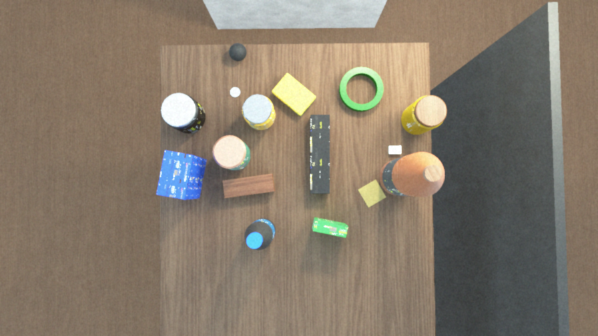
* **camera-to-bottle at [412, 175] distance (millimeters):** 887
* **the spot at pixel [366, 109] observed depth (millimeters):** 1136
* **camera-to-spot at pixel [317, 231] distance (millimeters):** 1064
